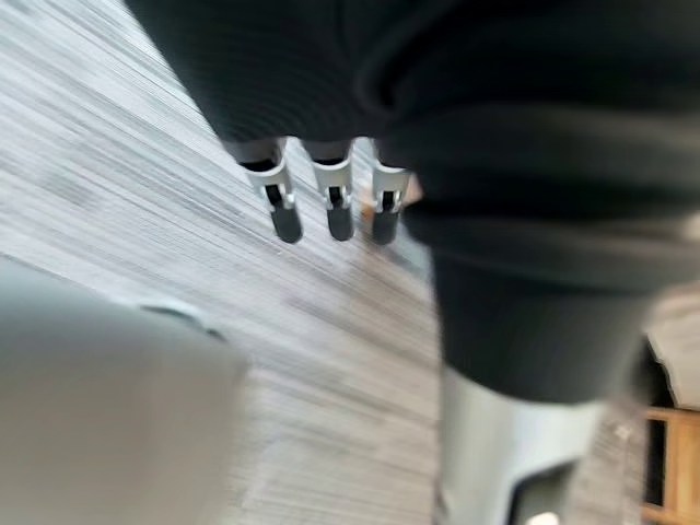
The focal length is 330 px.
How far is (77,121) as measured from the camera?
0.493 metres

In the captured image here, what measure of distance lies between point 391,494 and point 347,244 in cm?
56.2

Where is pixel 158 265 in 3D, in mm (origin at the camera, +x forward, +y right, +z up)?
(534, -324, 12)

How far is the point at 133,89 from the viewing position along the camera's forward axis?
530mm

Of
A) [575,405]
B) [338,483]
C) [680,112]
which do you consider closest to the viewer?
[680,112]

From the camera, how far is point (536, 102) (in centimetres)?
4.9

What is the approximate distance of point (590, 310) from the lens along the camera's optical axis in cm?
6.1

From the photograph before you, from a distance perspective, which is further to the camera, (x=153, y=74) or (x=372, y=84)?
(x=153, y=74)

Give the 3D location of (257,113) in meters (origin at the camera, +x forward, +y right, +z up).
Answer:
(0.078, -0.024, 0.038)

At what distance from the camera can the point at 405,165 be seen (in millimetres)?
69

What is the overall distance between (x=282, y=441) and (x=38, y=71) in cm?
69.7

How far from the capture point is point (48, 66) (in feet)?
1.570

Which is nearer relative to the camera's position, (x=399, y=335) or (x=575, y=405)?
(x=575, y=405)

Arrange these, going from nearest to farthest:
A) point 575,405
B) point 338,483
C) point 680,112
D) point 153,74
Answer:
1. point 680,112
2. point 575,405
3. point 153,74
4. point 338,483

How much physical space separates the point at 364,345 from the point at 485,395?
2.164ft

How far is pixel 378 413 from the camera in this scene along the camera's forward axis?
727mm

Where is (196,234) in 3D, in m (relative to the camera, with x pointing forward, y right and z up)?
(0.564, -0.278, 0.065)

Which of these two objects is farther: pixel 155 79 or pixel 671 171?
pixel 155 79

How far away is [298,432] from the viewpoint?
0.628m

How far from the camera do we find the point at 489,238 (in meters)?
0.061

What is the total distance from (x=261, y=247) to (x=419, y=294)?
391mm

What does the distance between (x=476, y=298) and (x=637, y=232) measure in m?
0.028
